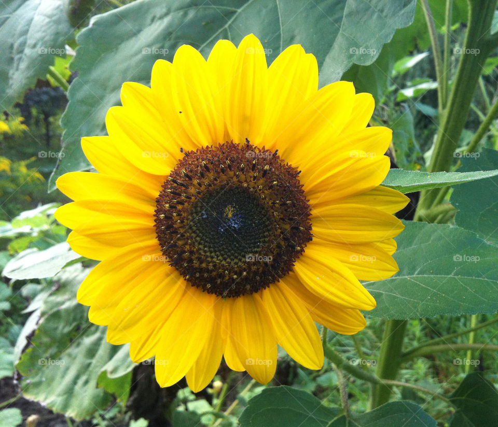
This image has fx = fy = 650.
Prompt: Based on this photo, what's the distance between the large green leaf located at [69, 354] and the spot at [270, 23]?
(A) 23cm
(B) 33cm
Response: A

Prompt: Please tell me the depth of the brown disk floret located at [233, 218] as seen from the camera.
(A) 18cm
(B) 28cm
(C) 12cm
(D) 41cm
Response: B

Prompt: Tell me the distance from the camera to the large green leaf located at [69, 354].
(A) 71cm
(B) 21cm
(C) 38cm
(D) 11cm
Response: C

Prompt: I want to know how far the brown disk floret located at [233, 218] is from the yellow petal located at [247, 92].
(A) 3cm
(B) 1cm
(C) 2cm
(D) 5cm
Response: D

